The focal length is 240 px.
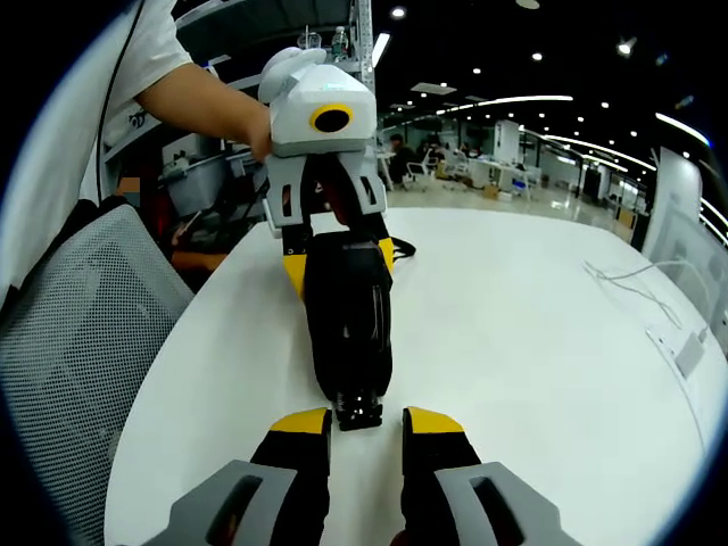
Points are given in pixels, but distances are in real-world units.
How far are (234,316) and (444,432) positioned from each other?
220 millimetres

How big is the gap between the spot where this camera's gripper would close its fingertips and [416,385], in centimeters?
4.0

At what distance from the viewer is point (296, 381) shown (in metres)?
0.160

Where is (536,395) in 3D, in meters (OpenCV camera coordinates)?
(0.121, 0.076, 0.128)

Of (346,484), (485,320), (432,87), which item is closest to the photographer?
(346,484)

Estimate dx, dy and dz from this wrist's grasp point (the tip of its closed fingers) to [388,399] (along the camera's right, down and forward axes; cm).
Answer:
(1.0, 1.0, 1.9)

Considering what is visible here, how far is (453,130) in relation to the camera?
178.29 inches

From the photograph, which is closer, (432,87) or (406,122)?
(432,87)

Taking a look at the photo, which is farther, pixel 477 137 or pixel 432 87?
pixel 477 137

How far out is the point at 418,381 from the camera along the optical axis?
155 millimetres

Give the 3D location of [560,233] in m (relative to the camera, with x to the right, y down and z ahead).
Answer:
(0.427, -0.122, 0.397)

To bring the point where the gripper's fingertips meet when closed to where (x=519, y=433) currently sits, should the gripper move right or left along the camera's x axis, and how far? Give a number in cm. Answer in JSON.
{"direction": "right", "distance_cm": 9.1}

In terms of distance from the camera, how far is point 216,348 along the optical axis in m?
0.182

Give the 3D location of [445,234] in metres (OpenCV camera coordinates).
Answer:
(0.127, -0.088, 0.370)

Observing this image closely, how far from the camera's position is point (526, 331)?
183 millimetres

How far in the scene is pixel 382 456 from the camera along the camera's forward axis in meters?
0.112

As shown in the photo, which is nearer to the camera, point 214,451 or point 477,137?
point 214,451

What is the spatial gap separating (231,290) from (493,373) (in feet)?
0.946

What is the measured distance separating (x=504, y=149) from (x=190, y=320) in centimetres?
586.3

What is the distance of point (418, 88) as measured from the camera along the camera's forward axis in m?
3.898

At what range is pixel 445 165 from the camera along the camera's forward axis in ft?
14.086

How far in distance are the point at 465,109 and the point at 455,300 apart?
6136 mm

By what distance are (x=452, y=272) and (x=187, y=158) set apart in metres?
1.368

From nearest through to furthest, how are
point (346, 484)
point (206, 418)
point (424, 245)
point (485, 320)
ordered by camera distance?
1. point (346, 484)
2. point (206, 418)
3. point (485, 320)
4. point (424, 245)

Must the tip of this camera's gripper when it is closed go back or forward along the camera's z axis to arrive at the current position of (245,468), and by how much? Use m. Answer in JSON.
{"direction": "back", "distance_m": 0.074}

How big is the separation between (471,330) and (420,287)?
77 millimetres

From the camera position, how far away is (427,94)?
161.40 inches
